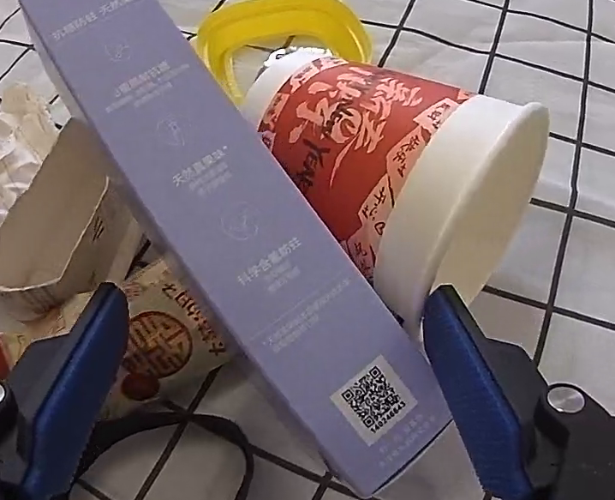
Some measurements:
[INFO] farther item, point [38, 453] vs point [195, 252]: point [195, 252]
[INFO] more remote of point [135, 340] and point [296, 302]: point [135, 340]
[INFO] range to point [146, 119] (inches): 4
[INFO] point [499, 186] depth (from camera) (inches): 5
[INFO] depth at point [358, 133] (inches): 5
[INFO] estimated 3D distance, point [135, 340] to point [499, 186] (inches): 4
